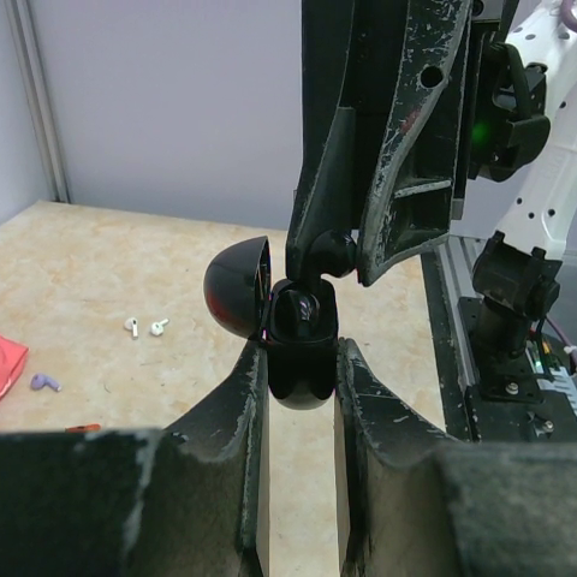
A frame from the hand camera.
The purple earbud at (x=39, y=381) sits 48.9cm from the camera.
